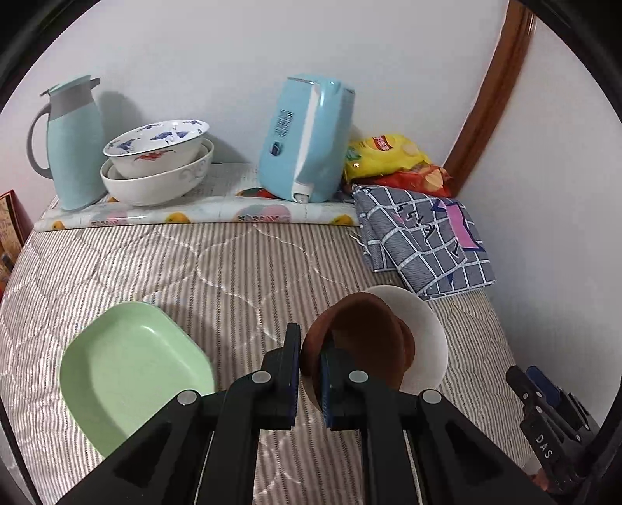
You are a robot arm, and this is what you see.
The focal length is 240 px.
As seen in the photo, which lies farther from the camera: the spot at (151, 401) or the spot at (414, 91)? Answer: the spot at (414, 91)
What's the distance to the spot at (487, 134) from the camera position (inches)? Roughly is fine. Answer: 16 inches
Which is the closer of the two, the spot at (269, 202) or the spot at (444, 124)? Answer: the spot at (269, 202)
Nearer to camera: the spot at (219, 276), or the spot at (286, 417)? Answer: the spot at (286, 417)
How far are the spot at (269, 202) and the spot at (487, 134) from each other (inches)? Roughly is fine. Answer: 23 inches
